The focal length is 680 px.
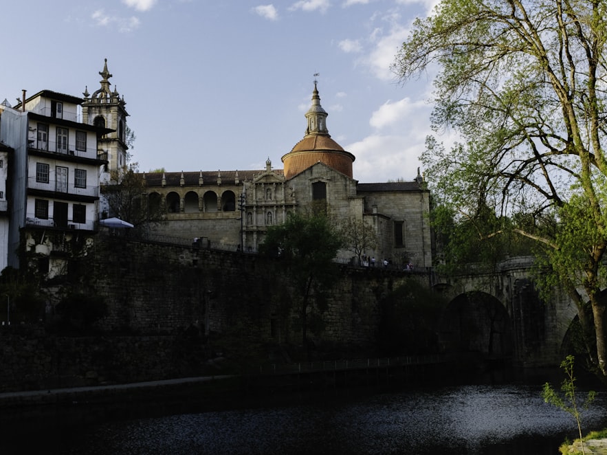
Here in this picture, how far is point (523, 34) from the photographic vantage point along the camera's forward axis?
1702 centimetres

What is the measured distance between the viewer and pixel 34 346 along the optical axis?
1383 inches

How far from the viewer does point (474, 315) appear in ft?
228

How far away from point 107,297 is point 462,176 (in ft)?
98.2

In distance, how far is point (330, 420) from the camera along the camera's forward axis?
30.1 m

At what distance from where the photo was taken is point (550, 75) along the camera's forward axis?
16311 mm

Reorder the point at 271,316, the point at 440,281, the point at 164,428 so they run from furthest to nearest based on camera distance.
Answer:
the point at 440,281 → the point at 271,316 → the point at 164,428

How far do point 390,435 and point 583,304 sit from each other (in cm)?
1098

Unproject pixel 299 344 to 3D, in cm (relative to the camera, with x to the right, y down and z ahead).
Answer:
(-32, 914, 5278)

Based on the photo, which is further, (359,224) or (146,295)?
(359,224)

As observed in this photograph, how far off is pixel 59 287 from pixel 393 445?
24.5 metres

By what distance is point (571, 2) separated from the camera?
1608 centimetres

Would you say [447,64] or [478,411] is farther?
[478,411]

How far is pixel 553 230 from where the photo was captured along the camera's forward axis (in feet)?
61.6

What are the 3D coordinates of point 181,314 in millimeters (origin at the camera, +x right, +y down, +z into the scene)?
(-8342, 5964, 46335)

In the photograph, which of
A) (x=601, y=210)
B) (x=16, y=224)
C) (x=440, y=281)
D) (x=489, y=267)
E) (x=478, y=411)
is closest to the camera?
(x=601, y=210)

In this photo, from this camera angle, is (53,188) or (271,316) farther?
(271,316)

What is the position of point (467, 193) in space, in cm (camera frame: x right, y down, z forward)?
(439, -91, 1824)

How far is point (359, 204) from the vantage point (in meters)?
73.3

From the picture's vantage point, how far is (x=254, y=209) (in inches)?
2928

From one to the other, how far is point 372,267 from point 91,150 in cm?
2816

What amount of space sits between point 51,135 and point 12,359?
1613 cm

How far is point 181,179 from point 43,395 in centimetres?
4852
